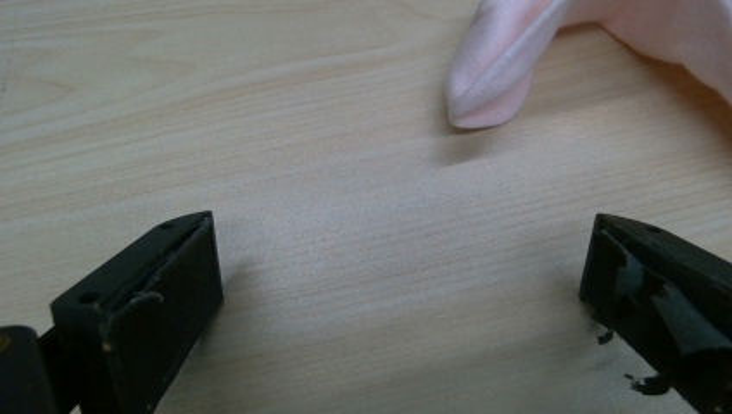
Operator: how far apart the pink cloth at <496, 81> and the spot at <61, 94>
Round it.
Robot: 6 in
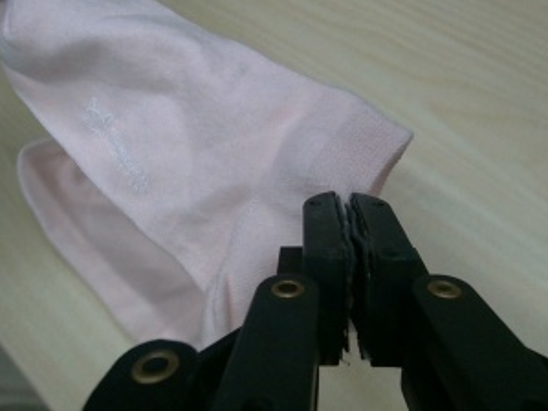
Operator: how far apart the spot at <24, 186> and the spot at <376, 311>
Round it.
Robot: 9 in
